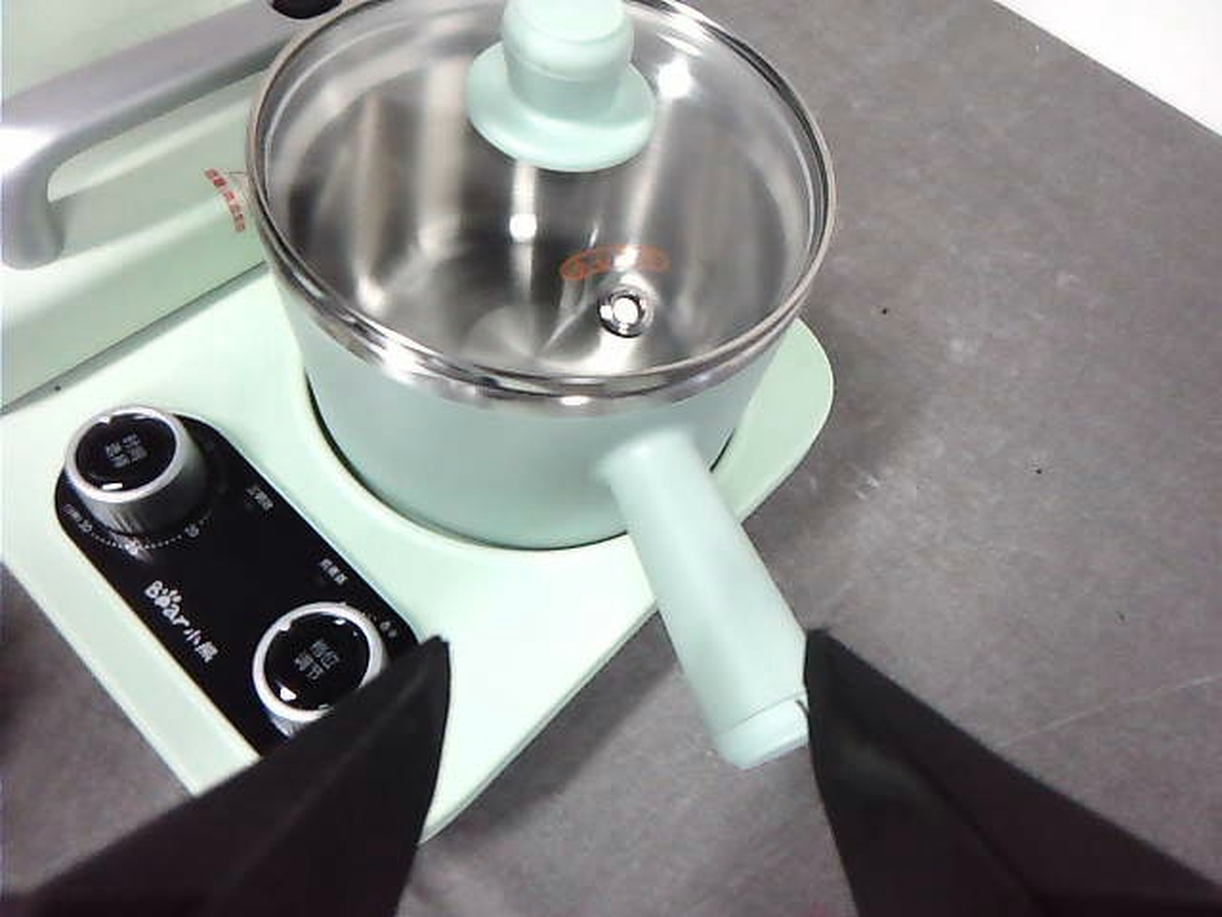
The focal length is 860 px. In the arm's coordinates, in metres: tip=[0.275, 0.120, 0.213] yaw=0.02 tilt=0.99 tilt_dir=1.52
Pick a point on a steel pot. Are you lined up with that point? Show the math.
Steel pot: pixel (478, 373)
Going straight down, the gripper lands at: (553, 889)
Error right in the image ≈ -0.031 m
Error up in the image ≈ 0.083 m
Image right, in the arm's axes = (cos(yaw), sin(yaw)) = (cos(0.02), sin(0.02)) = (1.000, 0.020)
Image up, in the arm's axes = (-sin(yaw), cos(yaw)) = (-0.020, 1.000)
Move = error right × image right + error up × image up = -0.031 × (1.000, 0.020) + 0.083 × (-0.020, 1.000) = (-0.033, 0.082) m
Target = tip + move = (0.275, 0.120) + (-0.033, 0.082) = (0.242, 0.202) m
Length of the move = √((-0.033)² + 0.082²) = 0.088 m
Lined up (within 0.02 m)? 0.088 ≥ 0.02, so no
